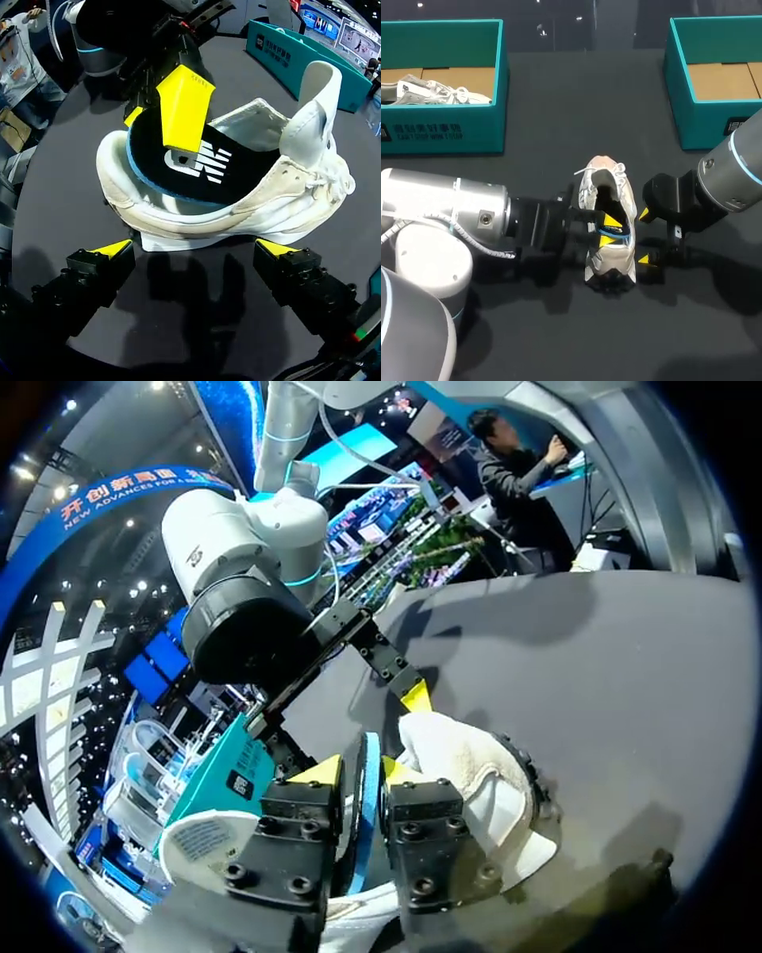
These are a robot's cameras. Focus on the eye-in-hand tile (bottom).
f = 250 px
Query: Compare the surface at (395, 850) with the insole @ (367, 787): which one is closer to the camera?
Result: The surface at (395, 850).
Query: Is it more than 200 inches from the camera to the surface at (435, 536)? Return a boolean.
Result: False
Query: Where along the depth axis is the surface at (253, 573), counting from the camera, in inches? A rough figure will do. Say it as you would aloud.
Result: Six inches.
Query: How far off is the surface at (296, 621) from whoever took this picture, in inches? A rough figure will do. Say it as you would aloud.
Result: Six inches.
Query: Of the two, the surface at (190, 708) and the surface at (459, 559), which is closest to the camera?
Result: The surface at (459, 559).
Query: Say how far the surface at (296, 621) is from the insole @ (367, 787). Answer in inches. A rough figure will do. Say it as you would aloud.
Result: Four inches.
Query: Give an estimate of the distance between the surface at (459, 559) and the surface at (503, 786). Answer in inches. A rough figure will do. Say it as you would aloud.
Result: One hundred one inches.
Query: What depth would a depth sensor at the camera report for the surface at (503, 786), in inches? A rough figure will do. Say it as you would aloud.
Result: Three inches.
